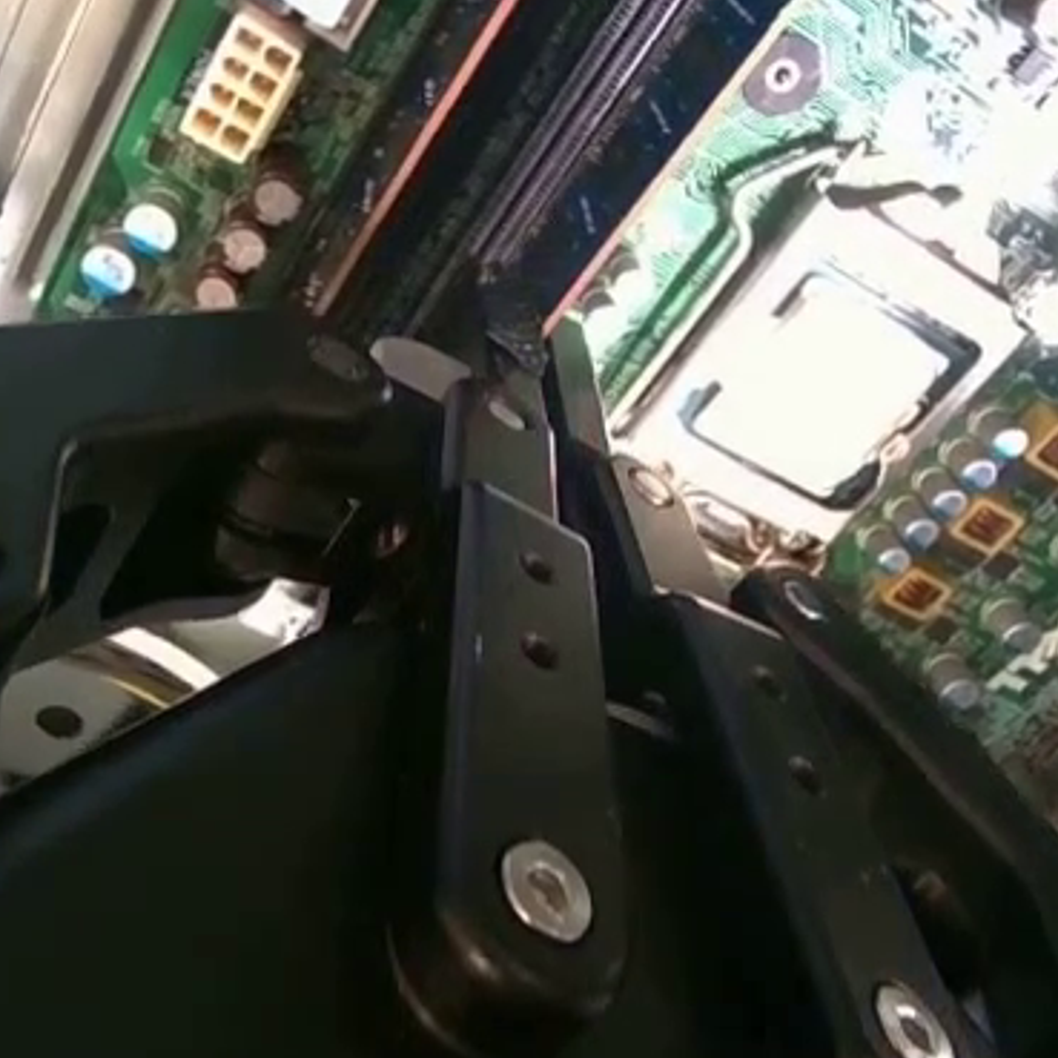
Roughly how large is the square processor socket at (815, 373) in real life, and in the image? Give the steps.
Actual size ~ 5.5 cm
Opposite edges: (703, 491), (934, 251)
Size in pixels = sqrt((934 - 703)**2 + (491 - 251)**2) = 333 px
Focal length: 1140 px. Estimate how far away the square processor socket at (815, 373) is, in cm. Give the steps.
Depth = focal length * actual size / size in pixels = 1140 * 5.5 / 333 = 18.8 cm
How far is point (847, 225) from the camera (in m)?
0.18
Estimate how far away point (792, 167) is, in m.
0.17
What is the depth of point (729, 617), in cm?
10.0
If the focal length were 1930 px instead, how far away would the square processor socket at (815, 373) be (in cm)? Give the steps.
Depth = focal length * actual size / size in pixels = 1930 * 5.5 / 333 = 31.9 cm
